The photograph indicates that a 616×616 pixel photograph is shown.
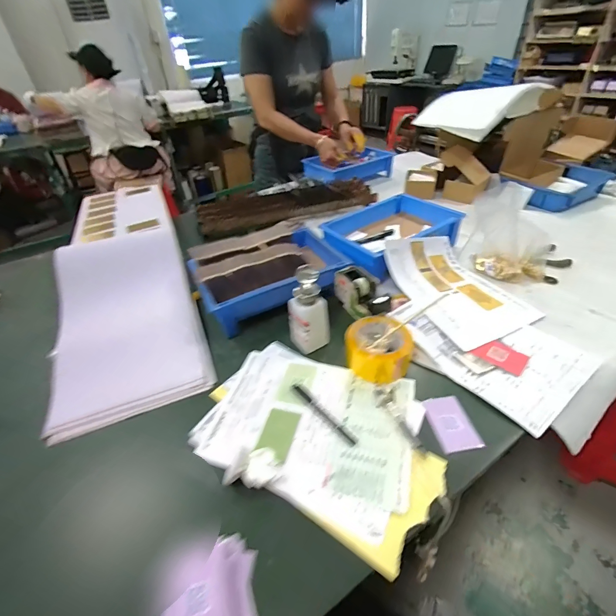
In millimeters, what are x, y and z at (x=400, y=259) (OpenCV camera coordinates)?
(196, -103, 706)

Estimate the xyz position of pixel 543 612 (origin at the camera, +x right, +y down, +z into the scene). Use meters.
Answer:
(0.608, 0.785, 0.860)

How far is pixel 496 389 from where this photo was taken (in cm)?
52.5

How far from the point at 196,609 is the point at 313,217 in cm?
92.4

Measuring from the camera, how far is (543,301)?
0.67 meters

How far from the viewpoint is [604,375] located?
20.76 inches

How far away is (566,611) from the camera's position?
0.85 m

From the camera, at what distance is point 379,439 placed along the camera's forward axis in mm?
481

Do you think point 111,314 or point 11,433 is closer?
point 11,433

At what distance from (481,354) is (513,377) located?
0.06 meters

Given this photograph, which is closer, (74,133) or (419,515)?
(419,515)

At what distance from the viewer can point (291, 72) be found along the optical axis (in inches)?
45.98

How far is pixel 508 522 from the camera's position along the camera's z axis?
101.3 centimetres

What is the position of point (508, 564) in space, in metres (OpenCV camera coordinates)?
(0.566, 0.724, 0.941)

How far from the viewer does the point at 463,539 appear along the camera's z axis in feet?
3.31

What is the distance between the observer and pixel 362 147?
4.319 ft

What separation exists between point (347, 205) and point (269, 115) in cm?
47.7

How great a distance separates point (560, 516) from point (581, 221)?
2.872 ft

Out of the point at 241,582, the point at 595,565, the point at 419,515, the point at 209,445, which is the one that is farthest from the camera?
the point at 595,565

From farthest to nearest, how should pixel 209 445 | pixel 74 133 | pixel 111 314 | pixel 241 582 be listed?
pixel 74 133, pixel 111 314, pixel 209 445, pixel 241 582

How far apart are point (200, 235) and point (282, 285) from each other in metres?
0.49

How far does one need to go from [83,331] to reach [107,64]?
7.231 feet
